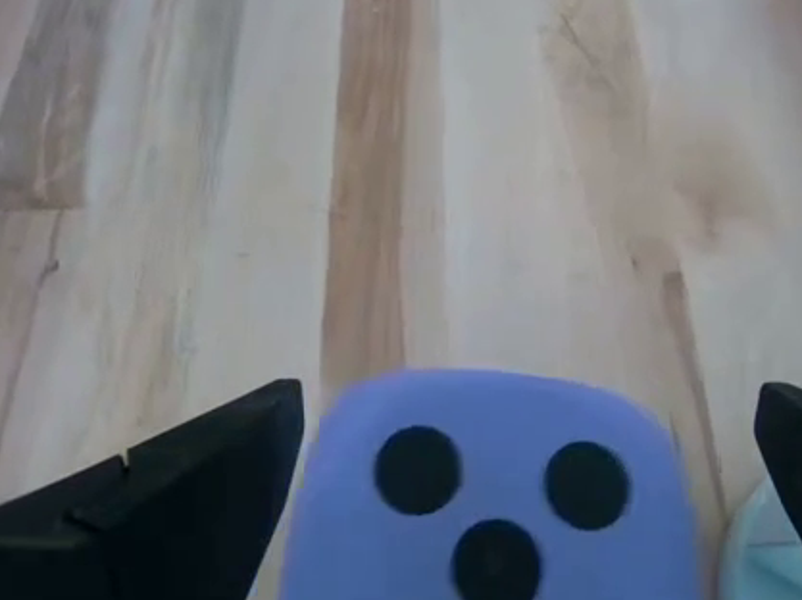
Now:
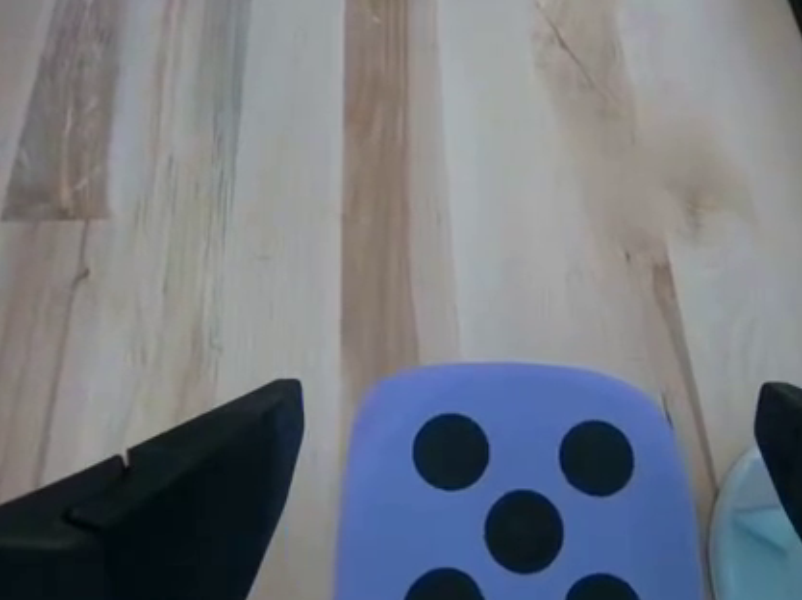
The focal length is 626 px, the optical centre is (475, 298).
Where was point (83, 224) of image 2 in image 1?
[57, 213]
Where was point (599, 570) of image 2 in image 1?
out of view
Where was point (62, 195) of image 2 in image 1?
[36, 184]
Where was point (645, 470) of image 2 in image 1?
[643, 500]
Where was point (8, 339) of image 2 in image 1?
out of view
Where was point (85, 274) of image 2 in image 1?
[55, 266]
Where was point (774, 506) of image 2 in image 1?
[793, 541]
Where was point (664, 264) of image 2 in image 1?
[675, 272]
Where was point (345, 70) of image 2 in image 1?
[341, 60]
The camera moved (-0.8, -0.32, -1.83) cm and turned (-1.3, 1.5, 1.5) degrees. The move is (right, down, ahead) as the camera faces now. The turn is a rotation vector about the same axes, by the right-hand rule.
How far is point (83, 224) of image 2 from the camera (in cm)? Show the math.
Same point in image 1: (57, 213)
Lens distortion: small
Without the rotation = (57, 213) rotated by (1.3, -1.5, -1.5) degrees = (29, 208)
Disparity in x = 29 − 83 = -54 px
Pixels from centre = 29 − 475 = -446 px
Depth = (focal length × move right − pixels from centre × move ahead) ÷ disparity = (626 × (-0.8) − (-446) × (-1.83)) ÷ (-54) = (-500.8 − 816.18) ÷ (-54) = -1316.98 ÷ (-54) = 24.4 cm
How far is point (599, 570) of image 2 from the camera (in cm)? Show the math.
Same point in image 1: out of view, so can't triangulate
Depth by eye ≈ 13.2 cm
